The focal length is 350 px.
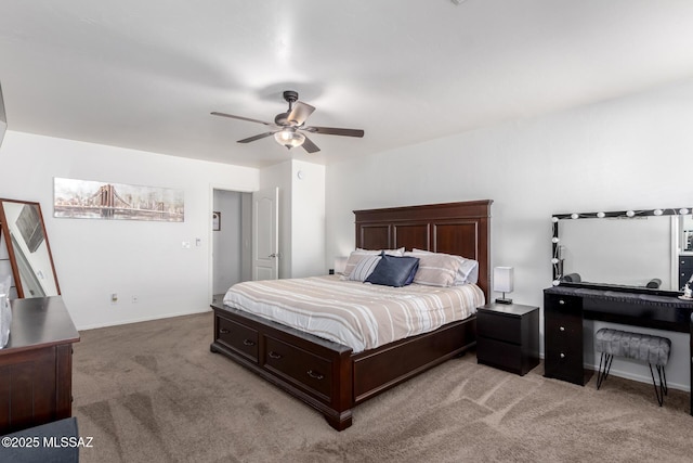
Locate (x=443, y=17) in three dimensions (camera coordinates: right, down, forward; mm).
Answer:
(567, -1249, 2062)

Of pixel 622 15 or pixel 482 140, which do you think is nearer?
pixel 622 15

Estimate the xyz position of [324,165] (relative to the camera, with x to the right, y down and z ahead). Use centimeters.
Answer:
(-39, -115, 613)

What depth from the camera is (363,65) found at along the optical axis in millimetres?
2623

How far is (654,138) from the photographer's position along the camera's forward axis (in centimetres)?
303

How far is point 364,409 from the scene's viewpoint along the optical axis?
257cm

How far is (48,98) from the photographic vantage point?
319 cm

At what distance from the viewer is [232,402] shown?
2.66 metres

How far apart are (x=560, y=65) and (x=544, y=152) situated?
1.17 metres

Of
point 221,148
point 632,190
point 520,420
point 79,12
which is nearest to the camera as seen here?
point 79,12

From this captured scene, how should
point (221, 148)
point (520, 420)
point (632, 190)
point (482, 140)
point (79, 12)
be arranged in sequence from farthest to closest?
point (221, 148) → point (482, 140) → point (632, 190) → point (520, 420) → point (79, 12)

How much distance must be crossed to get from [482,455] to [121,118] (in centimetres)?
437

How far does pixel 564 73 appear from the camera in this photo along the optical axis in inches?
109

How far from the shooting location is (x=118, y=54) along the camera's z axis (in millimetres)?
2451

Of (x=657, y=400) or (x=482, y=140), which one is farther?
(x=482, y=140)

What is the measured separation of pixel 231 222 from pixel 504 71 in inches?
241

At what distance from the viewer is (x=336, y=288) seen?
3.59m

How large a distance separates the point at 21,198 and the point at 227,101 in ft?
10.2

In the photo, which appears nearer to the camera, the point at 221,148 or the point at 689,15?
the point at 689,15

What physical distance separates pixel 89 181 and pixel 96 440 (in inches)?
148

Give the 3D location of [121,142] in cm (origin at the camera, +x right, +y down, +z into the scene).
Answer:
(-299, -118, 468)

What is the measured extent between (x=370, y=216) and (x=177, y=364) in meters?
3.10

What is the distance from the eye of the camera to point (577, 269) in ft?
11.1
